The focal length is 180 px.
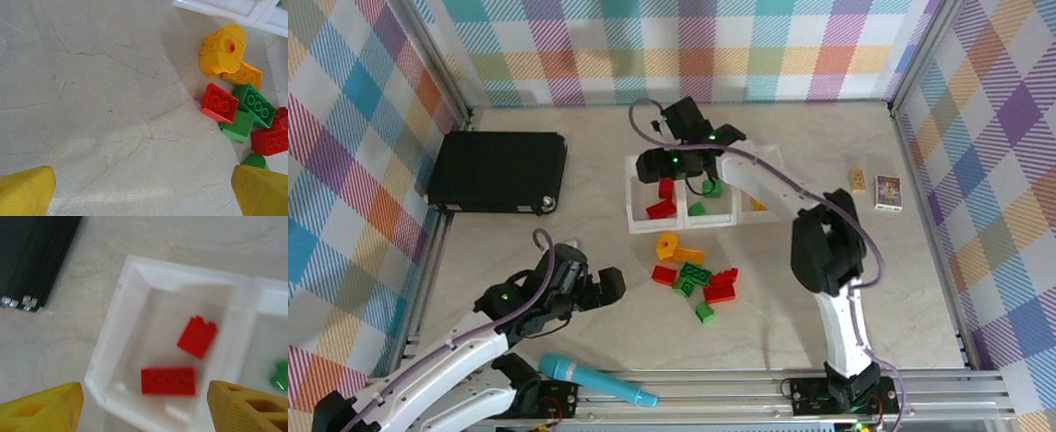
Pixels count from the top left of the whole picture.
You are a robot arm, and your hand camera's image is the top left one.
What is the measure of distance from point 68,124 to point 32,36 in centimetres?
8.4

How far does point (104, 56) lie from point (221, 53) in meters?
0.131

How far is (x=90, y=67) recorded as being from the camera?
173 millimetres

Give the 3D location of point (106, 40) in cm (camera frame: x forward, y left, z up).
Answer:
(18.1, 3.6, 7.0)

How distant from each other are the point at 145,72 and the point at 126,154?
0.091m

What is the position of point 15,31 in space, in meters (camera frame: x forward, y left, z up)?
(0.150, 0.108, 0.067)

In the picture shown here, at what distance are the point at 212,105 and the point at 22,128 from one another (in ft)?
0.635

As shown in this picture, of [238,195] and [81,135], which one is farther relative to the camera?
[81,135]

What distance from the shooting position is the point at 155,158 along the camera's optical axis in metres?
0.196

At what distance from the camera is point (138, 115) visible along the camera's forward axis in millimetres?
191

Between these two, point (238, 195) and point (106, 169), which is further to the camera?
point (106, 169)

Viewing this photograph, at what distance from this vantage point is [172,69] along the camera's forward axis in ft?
0.692

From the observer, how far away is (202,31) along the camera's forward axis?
232 mm

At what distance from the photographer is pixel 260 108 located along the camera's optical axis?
0.777 ft

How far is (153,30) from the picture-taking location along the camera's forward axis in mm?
204

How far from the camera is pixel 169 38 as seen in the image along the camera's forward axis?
21.1cm

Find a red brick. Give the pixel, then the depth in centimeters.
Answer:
(218, 102), 20.8 centimeters

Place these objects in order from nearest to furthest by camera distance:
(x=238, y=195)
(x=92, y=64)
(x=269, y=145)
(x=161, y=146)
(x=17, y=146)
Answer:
(x=238, y=195) → (x=17, y=146) → (x=92, y=64) → (x=161, y=146) → (x=269, y=145)
